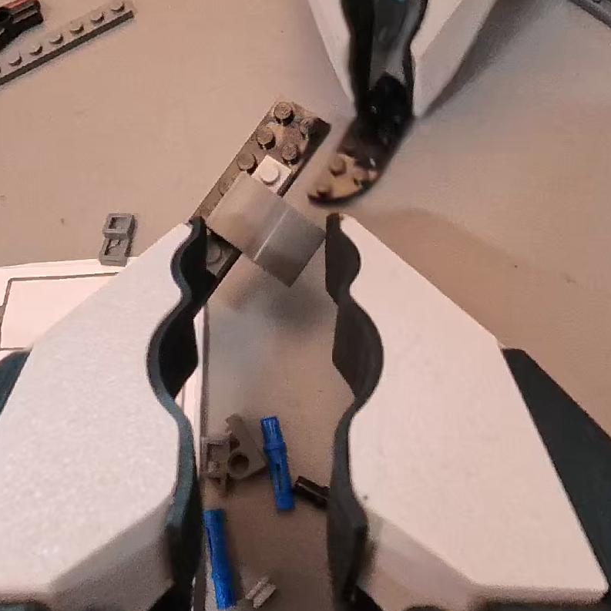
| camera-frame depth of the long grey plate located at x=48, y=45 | 208 mm |
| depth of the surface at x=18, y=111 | 205 mm |
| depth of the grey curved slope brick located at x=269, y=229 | 146 mm |
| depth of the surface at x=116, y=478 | 73 mm |
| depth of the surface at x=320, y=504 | 163 mm |
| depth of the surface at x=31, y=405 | 82 mm |
